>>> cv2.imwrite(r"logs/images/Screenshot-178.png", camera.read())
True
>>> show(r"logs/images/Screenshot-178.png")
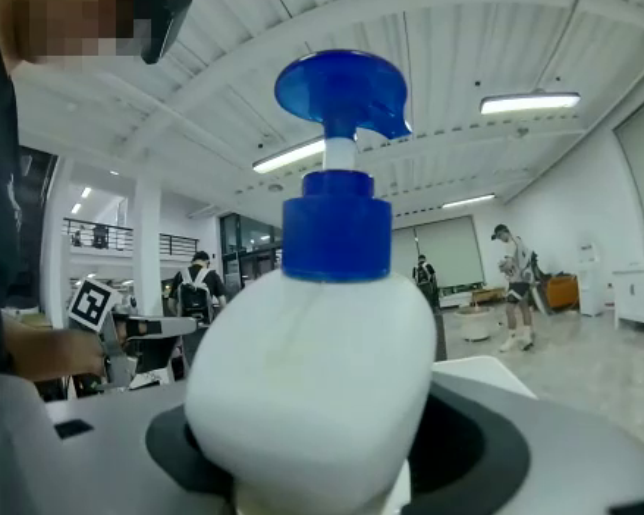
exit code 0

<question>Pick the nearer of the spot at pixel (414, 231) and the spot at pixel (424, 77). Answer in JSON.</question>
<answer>{"estimate": "spot at pixel (424, 77)"}</answer>
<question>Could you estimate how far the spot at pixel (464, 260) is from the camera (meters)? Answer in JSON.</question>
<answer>{"estimate_m": 5.13}</answer>
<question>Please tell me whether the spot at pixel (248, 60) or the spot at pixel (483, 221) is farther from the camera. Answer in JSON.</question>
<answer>{"estimate": "spot at pixel (483, 221)"}</answer>
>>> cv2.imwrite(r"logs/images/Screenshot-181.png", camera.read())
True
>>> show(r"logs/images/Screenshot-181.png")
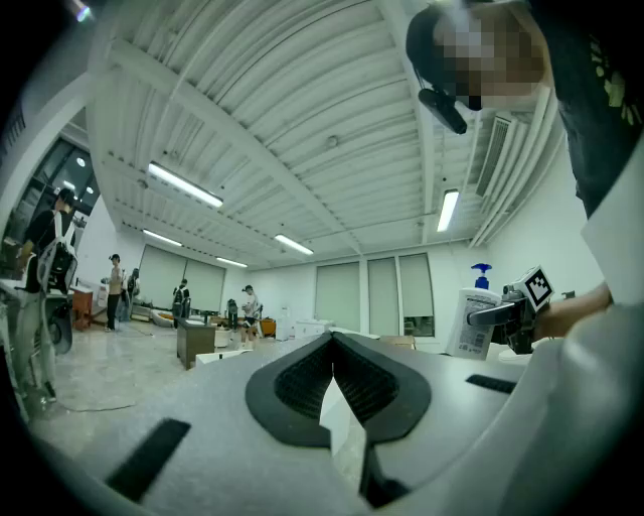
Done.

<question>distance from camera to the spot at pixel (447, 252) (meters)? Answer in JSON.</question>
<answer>{"estimate_m": 3.30}</answer>
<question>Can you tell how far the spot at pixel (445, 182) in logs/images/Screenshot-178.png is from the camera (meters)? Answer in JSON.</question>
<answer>{"estimate_m": 4.00}</answer>
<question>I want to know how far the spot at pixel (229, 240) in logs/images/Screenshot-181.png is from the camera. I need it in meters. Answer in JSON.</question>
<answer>{"estimate_m": 4.04}</answer>
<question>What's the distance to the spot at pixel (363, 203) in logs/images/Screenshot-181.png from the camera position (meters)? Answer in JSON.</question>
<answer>{"estimate_m": 2.49}</answer>
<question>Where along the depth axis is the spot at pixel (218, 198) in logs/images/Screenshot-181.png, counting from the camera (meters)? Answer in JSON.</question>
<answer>{"estimate_m": 1.88}</answer>
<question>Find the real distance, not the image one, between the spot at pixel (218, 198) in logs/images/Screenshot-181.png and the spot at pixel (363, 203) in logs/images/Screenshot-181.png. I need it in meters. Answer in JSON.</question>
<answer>{"estimate_m": 2.29}</answer>
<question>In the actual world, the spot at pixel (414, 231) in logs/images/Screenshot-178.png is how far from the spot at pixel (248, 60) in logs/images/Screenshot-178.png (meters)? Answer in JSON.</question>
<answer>{"estimate_m": 5.49}</answer>
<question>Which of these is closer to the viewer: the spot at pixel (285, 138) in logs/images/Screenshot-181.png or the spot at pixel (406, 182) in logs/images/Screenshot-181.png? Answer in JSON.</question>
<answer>{"estimate": "spot at pixel (285, 138) in logs/images/Screenshot-181.png"}</answer>
